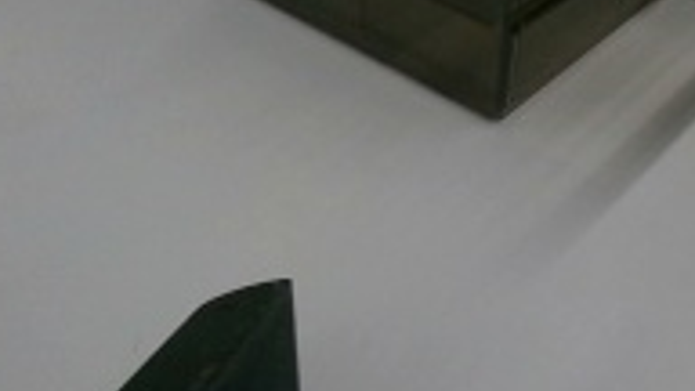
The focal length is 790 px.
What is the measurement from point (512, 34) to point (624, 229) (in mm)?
68

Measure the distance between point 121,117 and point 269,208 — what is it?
0.212ft

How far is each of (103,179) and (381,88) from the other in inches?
3.69

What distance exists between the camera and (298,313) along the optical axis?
21.2 cm

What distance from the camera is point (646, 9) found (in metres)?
0.313

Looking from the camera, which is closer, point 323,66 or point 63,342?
point 63,342

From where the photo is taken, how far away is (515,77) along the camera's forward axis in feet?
0.831

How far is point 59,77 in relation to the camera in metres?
0.287

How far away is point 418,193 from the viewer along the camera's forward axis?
24.1 cm

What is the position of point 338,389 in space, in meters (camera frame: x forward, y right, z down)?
(0.194, -0.002, 0.048)

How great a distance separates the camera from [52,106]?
27.6 centimetres

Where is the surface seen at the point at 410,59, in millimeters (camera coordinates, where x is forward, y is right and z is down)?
(275, 23, -46)

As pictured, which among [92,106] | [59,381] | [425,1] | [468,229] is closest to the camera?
[59,381]

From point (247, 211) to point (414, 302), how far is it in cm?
5.8

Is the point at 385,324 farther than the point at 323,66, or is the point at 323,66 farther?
the point at 323,66

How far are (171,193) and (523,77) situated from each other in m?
0.116

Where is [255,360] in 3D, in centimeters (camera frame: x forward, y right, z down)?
(8.7, -1.0, 1.8)

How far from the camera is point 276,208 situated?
239 millimetres

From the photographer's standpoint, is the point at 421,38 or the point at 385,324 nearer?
the point at 385,324

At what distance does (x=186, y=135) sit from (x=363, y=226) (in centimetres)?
6.9

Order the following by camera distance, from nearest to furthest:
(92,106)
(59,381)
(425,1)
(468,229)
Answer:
1. (59,381)
2. (468,229)
3. (425,1)
4. (92,106)

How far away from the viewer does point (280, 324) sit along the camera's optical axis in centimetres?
9.5

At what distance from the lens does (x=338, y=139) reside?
10.25 inches
